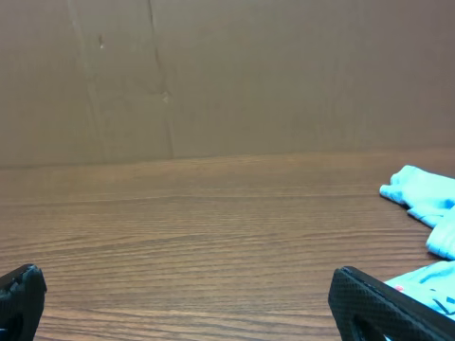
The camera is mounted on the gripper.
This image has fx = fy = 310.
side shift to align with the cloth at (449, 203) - 329 millimetres right
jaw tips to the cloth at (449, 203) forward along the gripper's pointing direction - 262 millimetres
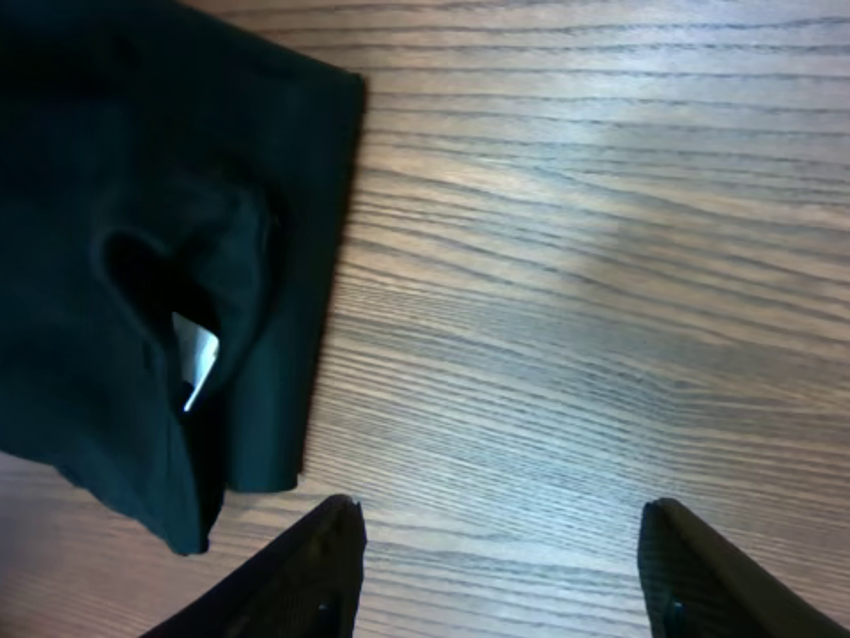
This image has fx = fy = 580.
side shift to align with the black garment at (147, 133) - 143 millimetres left
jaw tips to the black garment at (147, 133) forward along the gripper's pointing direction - 167 millimetres
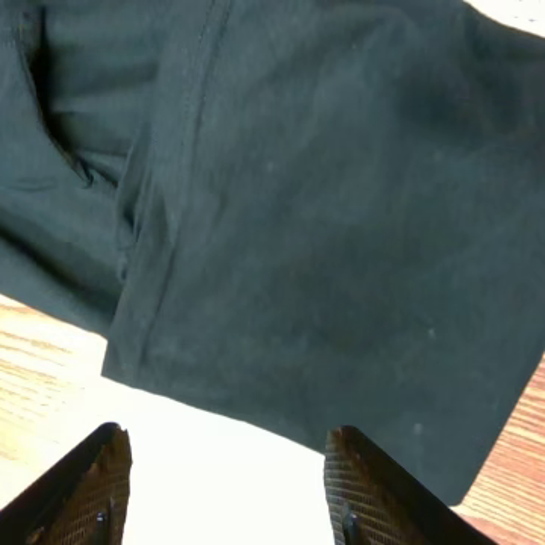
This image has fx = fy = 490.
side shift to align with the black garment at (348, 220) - 54 millimetres right
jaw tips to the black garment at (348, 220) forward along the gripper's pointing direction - 137 millimetres
